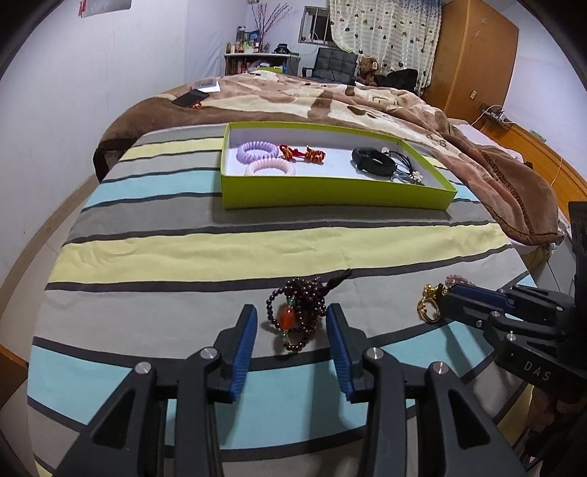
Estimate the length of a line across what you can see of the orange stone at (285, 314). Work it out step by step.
Actual size ≈ 1.5 cm
Edges: (285, 303), (287, 330)
Size in the image = √((287 − 285)² + (330 − 303)²) = 27 px
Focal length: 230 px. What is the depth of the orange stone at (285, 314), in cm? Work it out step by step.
Depth = focal length × actual size ÷ size in the image = 230 × 1.5 ÷ 27 = 12.8 cm
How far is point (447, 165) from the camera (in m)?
0.586
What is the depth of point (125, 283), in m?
0.129
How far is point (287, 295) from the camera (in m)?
0.125
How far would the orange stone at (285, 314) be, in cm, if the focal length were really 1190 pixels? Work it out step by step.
Depth = focal length × actual size ÷ size in the image = 1190 × 1.5 ÷ 27 = 66.1 cm
